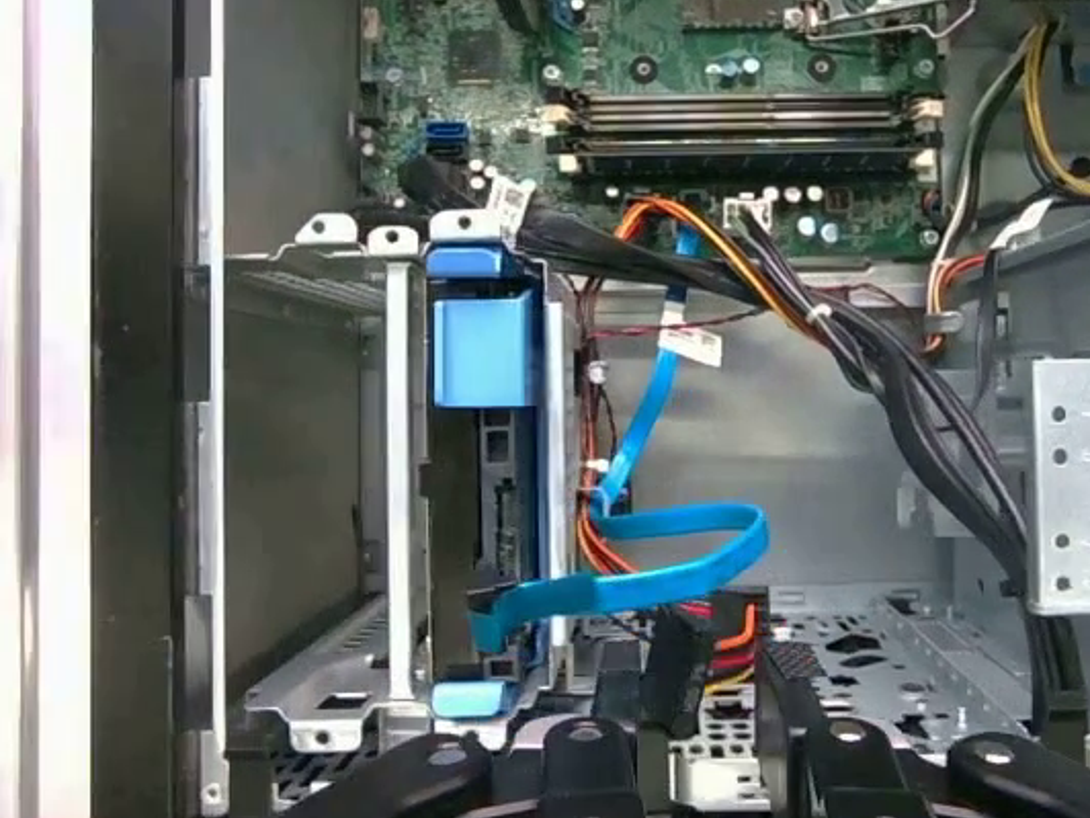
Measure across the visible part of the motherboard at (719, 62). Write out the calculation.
Actual size ≈ 24.3 cm
Edges: (363, 62), (939, 62)
Size in pixels = 939 - 363 = 576 px
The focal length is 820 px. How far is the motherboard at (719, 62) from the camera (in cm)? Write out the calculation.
Distance from the camera = focal length · actual size / size in pixels = 820 · 24.3 / 576 = 34.6 cm
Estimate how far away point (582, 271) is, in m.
0.28
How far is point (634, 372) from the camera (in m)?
0.35
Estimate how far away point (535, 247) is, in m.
0.27
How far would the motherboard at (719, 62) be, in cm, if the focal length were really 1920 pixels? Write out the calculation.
Distance from the camera = focal length · actual size / size in pixels = 1920 · 24.3 / 576 = 81.0 cm
